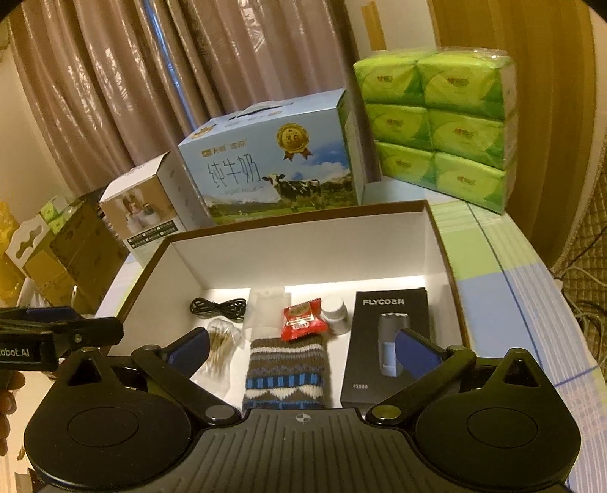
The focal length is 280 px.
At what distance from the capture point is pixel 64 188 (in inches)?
49.59

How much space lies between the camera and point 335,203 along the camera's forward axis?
437 mm

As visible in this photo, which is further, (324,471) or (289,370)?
(289,370)

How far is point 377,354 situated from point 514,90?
41.5 centimetres

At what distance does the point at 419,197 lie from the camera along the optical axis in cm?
47.4

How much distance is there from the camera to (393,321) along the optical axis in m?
0.266

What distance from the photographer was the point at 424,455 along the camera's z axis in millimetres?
41

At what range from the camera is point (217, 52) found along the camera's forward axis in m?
0.938

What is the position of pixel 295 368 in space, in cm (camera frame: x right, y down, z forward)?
(-0.7, 11.1, 28.0)

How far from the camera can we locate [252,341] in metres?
0.333

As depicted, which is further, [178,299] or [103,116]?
[103,116]

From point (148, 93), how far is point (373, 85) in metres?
1.144

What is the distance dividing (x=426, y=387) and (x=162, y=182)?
1.544ft

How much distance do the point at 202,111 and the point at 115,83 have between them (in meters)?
0.508

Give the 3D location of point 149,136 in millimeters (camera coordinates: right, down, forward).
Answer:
(-772, -628, 1174)

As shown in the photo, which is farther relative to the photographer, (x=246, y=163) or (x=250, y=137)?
(x=246, y=163)

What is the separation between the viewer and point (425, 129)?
398mm

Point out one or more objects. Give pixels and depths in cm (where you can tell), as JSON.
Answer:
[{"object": "blue milk carton", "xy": [273, 159], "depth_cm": 40.5}, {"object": "clear plastic case", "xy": [266, 307]}, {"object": "small white bottle", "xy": [336, 313], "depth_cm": 29.7}, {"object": "small white product box", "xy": [140, 212], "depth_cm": 43.3}, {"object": "green tissue pack", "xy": [436, 129], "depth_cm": 38.2}, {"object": "black FLYCO box", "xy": [387, 338], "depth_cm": 25.4}]
